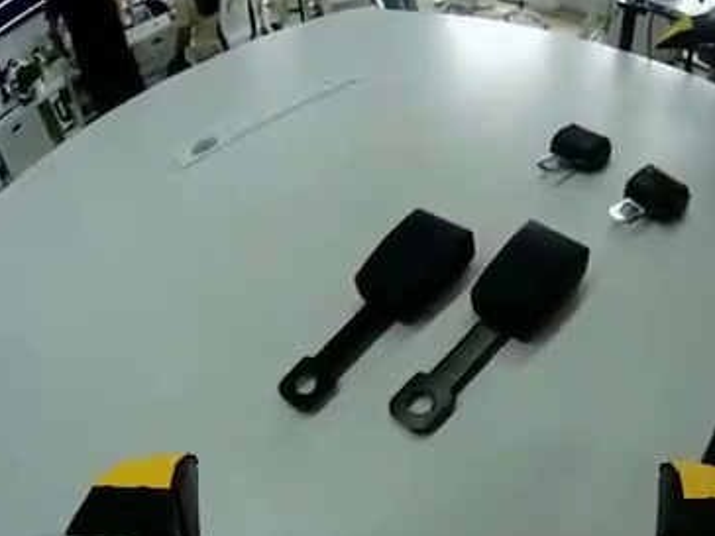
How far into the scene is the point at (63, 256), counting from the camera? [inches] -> 15.0
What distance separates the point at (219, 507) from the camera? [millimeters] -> 190
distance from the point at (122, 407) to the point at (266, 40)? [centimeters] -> 87.6
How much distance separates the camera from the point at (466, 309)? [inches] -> 9.9
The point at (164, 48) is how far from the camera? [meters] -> 2.114
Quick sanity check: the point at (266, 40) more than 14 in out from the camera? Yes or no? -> yes
